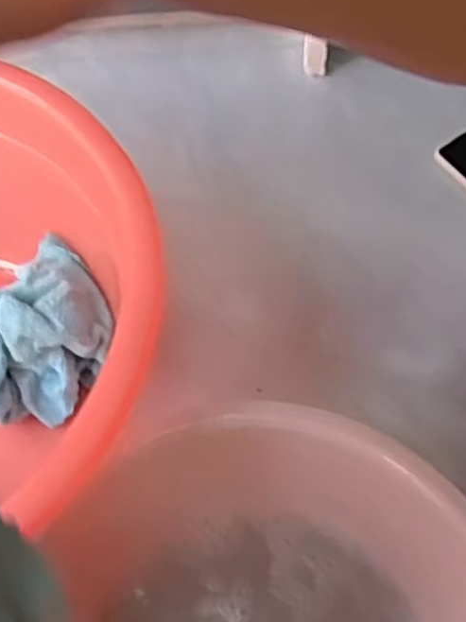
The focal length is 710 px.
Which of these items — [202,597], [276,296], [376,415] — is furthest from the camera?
[276,296]

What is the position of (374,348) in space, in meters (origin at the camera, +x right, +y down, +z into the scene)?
(0.136, 0.036, 0.677)

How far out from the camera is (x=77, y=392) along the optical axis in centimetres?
62.5

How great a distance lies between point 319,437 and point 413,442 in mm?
170

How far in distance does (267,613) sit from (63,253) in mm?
354

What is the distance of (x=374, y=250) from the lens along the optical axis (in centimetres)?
73.1

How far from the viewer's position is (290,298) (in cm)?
69.9

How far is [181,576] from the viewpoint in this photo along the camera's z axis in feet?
1.806

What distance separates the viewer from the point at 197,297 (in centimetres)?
69.9

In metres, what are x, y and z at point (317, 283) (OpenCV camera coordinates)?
(0.084, -0.027, 0.710)

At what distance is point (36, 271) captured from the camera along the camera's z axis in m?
0.621

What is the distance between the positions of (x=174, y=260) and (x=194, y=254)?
0.067 feet

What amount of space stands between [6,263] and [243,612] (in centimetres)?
39.6

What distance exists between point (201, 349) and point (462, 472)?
262 millimetres

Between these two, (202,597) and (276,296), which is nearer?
(202,597)

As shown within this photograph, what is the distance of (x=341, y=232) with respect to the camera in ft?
2.416

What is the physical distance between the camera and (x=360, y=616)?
529mm

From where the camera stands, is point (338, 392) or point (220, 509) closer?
point (220, 509)

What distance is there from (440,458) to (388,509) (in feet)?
0.422

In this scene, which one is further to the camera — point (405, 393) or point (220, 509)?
point (405, 393)

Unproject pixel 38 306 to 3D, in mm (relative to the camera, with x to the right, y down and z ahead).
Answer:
(-161, -3, 599)

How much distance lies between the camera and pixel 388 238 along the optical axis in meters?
0.737

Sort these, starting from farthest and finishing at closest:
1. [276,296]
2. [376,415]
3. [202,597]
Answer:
[276,296] > [376,415] > [202,597]
